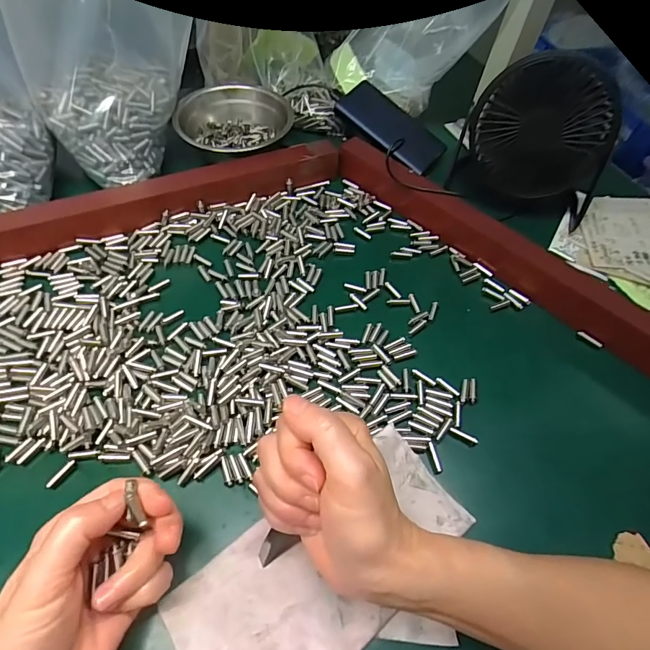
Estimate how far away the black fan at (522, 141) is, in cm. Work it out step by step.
Edges: (569, 50), (514, 202)
True size ≈ 16.1 cm
Size in the image = sqrt((569 - 514)^2 + (202 - 50)^2) = 162 px
Focal length ≈ 430 px
Depth = focal length * true size / size in the image = 430 * 16.1 / 162 = 42.7 cm
